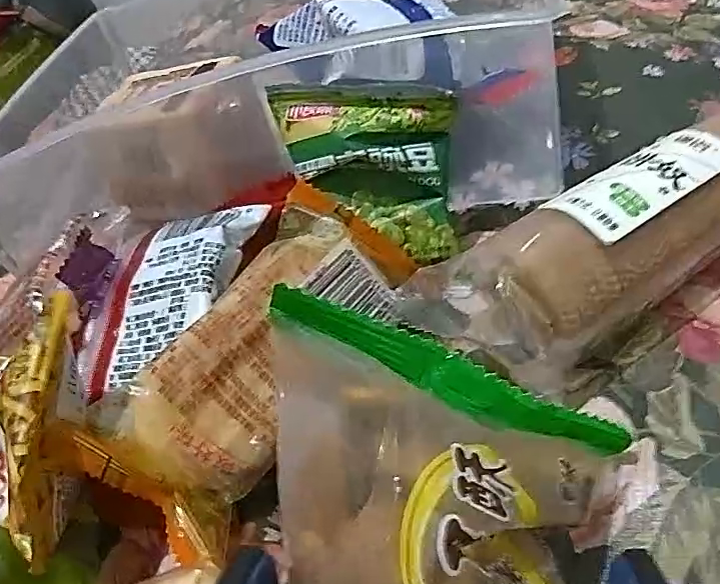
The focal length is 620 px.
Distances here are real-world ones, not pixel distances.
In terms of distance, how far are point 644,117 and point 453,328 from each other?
144 mm

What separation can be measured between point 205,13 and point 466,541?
318 millimetres

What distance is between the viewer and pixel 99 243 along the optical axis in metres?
0.20

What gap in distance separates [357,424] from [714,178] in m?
0.12

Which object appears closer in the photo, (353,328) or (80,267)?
(353,328)

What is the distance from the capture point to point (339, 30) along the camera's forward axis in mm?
211

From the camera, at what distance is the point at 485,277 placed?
0.463 feet

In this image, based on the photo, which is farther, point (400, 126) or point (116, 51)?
point (116, 51)

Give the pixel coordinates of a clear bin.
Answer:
[257,68]

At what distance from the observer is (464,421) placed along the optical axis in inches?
4.16

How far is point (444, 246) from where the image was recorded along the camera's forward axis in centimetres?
17.8

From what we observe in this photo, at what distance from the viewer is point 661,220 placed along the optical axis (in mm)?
139

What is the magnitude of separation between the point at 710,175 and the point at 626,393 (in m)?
0.07

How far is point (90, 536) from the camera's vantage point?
0.510ft

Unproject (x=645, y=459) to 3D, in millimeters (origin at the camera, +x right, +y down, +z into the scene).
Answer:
(65, 37, 127)

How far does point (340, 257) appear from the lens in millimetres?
162

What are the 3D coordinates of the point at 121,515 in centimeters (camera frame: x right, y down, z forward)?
(-6.9, 6.0, 15.8)

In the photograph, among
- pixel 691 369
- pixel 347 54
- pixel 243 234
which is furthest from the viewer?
pixel 243 234
